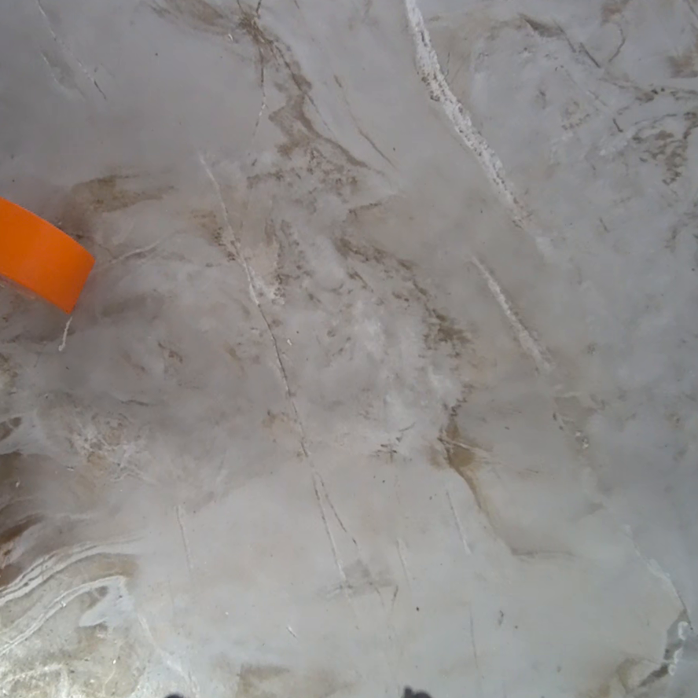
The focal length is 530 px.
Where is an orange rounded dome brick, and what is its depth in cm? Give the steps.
Pixel: (5, 235)
Edge pixels: (8, 279), (40, 218)
Apparent size = sqrt((40 - 8)^2 + (279 - 218)^2) = 69 px
Actual size: about 3.2 cm
Distance from the camera = focal length * actual size / apparent size = 530 * 3.2 / 69 = 24.6 cm
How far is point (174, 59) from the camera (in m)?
0.302
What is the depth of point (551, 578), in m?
0.264
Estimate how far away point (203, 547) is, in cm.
26.9
